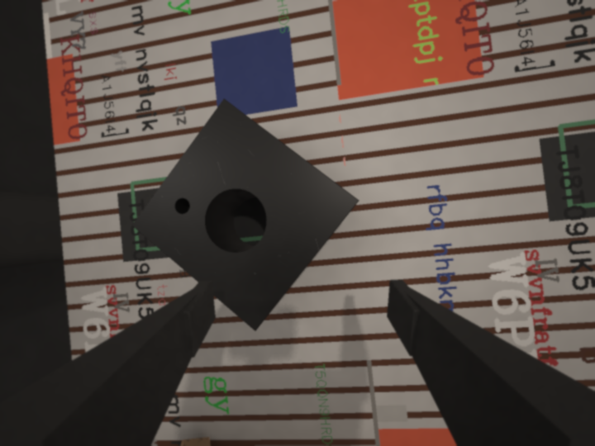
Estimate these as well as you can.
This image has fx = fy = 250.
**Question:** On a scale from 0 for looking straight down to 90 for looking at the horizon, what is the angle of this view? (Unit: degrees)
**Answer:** 7

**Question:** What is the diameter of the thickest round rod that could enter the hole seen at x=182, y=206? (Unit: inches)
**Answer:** 0.4

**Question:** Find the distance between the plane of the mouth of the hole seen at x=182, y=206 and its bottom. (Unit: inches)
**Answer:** 0.6

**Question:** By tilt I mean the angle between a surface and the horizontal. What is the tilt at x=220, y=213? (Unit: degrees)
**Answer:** 90

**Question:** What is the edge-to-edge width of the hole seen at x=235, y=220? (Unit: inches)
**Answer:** 1.5

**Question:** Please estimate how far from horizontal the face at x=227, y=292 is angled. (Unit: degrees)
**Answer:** 0

